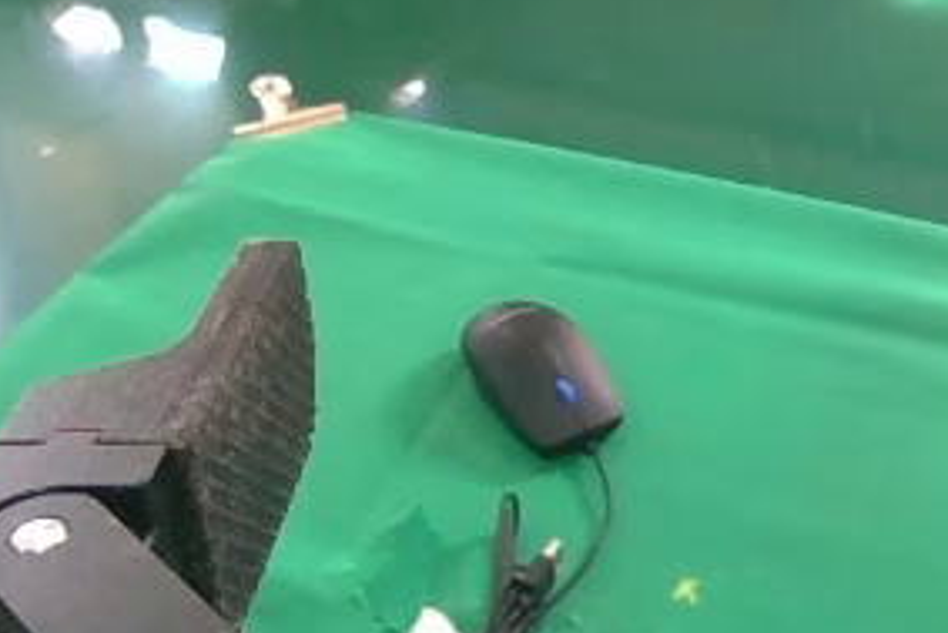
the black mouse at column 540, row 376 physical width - 5.9 centimeters
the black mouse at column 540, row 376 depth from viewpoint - 72.8 centimeters
